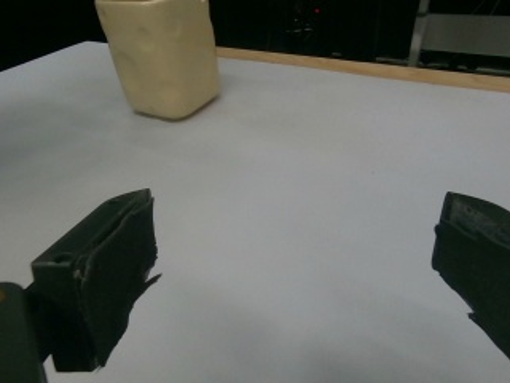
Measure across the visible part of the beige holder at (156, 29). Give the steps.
Actual size ≈ 9.7 cm
Edges: (113, 62), (213, 50)
Size in pixels = √((213 - 113)² + (62 - 50)²) = 101 px
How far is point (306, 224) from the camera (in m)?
0.23
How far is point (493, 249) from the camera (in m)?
0.07
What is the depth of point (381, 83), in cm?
38.5
